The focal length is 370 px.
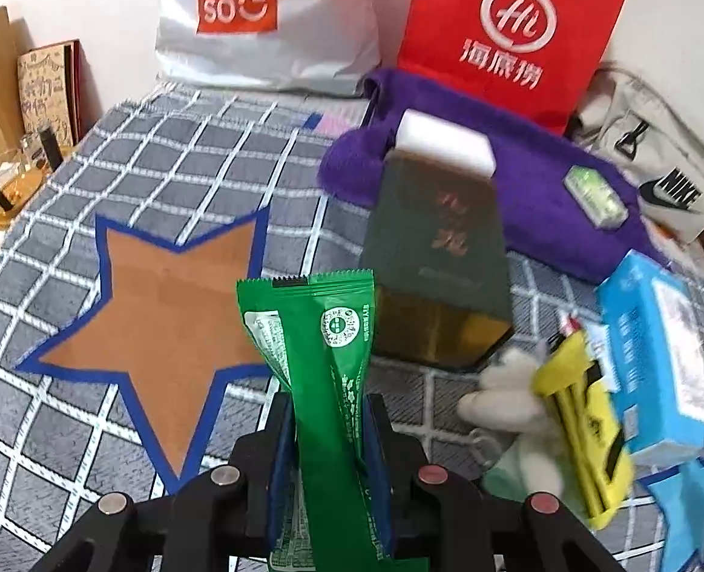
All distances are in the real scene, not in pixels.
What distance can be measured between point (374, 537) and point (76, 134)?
0.79 meters

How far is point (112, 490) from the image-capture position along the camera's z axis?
0.437ft

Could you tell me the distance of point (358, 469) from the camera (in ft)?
0.32

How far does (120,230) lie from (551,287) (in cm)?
33.1

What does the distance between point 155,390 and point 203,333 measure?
0.04 m

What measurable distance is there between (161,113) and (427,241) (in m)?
0.29

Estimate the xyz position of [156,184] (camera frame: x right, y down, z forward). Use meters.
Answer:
(-0.151, -0.082, 0.255)

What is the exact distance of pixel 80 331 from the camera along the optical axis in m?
0.17

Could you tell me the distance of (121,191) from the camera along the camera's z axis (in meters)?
0.24

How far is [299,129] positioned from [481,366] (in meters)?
0.26

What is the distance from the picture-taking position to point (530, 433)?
0.17 m

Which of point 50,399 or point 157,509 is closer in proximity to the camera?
point 157,509

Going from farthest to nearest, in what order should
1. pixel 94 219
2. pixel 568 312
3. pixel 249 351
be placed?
pixel 568 312, pixel 94 219, pixel 249 351

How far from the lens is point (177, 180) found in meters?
0.26

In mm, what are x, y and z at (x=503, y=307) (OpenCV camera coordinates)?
(74, 10, 169)

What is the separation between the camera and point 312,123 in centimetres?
33.8

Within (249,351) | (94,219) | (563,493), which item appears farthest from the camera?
(94,219)

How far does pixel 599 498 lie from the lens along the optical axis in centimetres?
13.3

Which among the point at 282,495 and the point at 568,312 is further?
the point at 568,312

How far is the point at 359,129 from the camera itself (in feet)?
0.90

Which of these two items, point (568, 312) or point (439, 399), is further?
point (568, 312)

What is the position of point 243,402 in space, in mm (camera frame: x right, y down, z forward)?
(-55, 59, 177)

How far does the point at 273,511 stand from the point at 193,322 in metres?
0.15
